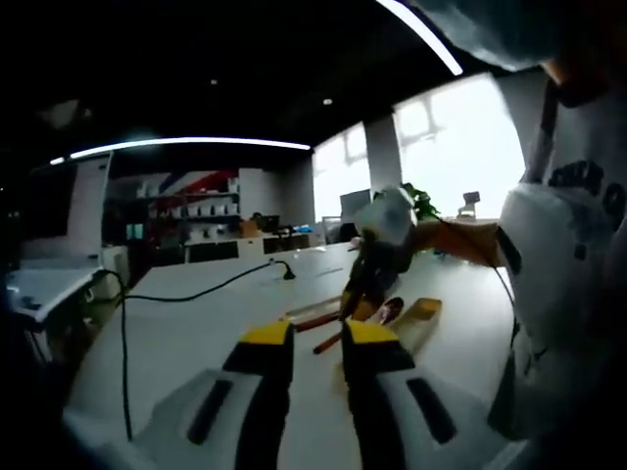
**Question:** Taking depth into account, what's the distance between point (x=450, y=376) and the spoon bowl at (x=390, y=311)?
a. 18.3 centimeters
b. 10.9 centimeters
**Answer:** a

**Question:** Tell me which of point (x=233, y=180) and the spoon bowl at (x=390, y=311) sits nearer to the lens.
a. point (x=233, y=180)
b. the spoon bowl at (x=390, y=311)
**Answer:** b

**Question:** What's the distance to point (x=450, y=376) from the camera position?
a. 32.4 centimeters
b. 14.9 centimeters
c. 6.9 centimeters
**Answer:** b

**Question:** How far away does point (x=369, y=221) sit from the point where this was shot?
a. 117.0 centimeters
b. 248.7 centimeters
c. 55.1 centimeters
d. 25.9 centimeters
**Answer:** d

**Question:** Taking 700 centimeters as the threshold, is point (x=145, y=189) beyond it from the camera?
a. Yes
b. No
**Answer:** b

**Question:** Is point (x=153, y=307) or point (x=388, y=142) the nearer one?
a. point (x=388, y=142)
b. point (x=153, y=307)
**Answer:** b

**Question:** Report the depth value at point (x=470, y=147).
a. 296.8 centimeters
b. 185.3 centimeters
**Answer:** b

